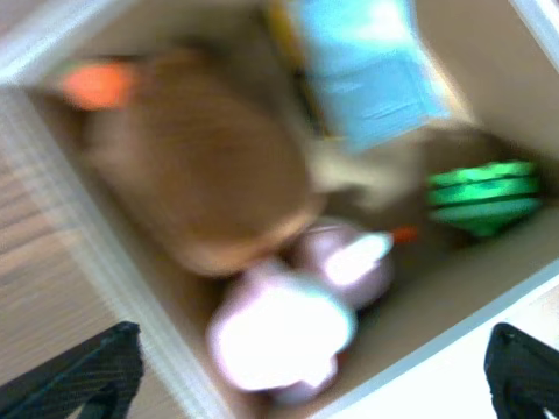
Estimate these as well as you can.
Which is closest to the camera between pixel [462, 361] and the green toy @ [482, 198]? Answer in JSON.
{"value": "green toy @ [482, 198]"}
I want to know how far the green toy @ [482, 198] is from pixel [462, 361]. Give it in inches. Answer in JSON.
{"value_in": 4.4}
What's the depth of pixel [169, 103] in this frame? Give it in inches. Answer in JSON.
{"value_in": 6.8}
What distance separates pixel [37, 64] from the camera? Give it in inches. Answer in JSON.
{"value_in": 6.5}
